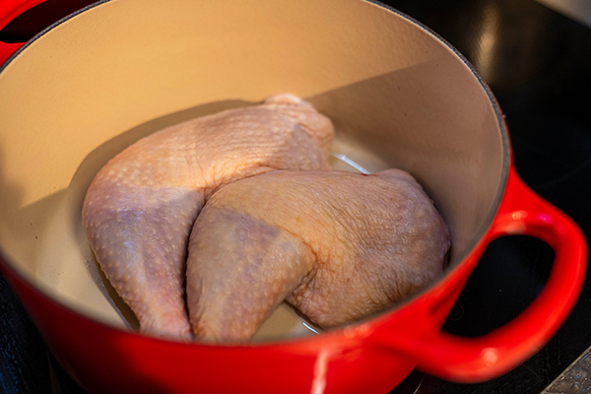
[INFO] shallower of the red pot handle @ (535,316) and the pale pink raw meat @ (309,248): the red pot handle
